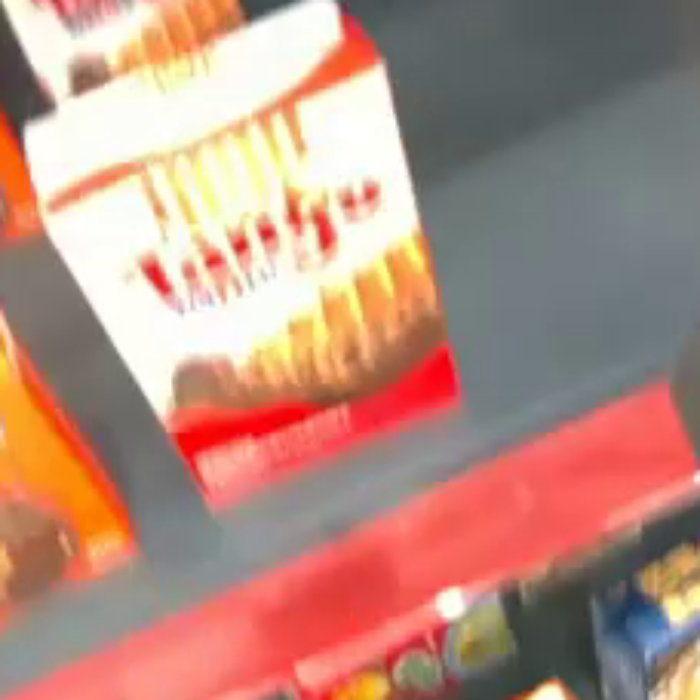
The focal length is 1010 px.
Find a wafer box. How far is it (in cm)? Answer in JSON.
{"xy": [219, 167], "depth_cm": 25.4}
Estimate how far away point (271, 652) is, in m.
0.340
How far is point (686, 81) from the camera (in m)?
0.422
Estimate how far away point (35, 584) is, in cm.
34.8
